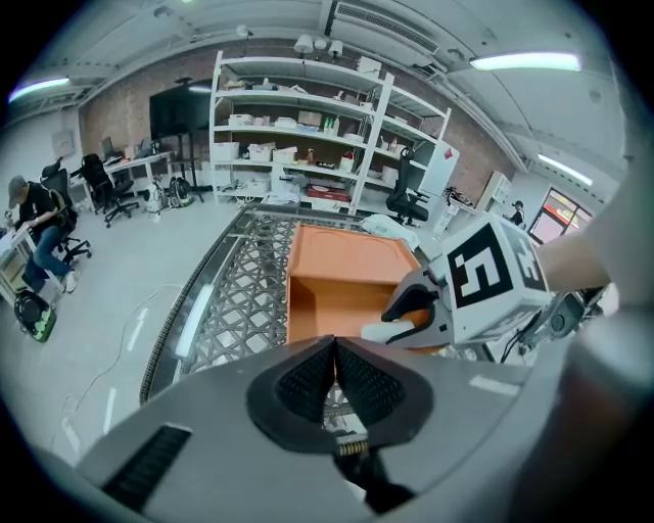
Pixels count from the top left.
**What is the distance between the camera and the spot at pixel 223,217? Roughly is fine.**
162 cm or so.

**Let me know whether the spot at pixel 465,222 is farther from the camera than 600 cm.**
no

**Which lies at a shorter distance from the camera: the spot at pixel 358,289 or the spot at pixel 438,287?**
The spot at pixel 438,287, it seems.

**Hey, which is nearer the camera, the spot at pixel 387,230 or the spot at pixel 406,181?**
The spot at pixel 387,230.

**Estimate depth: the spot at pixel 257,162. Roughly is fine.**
Somewhere near 158 cm.

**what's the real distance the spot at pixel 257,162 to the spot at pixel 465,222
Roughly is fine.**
Best guess: 391 cm.

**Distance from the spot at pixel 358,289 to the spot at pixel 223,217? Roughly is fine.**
roughly 198 cm

